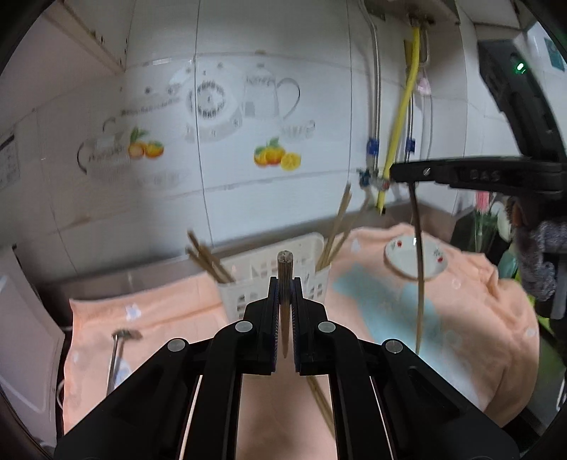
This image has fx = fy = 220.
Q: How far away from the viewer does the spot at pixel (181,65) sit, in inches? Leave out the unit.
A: 10.1
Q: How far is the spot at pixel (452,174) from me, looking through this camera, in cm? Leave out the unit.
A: 10.6
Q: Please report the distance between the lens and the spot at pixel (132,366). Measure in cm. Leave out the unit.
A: 25.5
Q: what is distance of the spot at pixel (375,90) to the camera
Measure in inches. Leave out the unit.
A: 15.2
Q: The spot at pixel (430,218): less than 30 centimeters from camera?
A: No.
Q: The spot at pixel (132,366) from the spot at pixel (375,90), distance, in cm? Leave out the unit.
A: 73.8
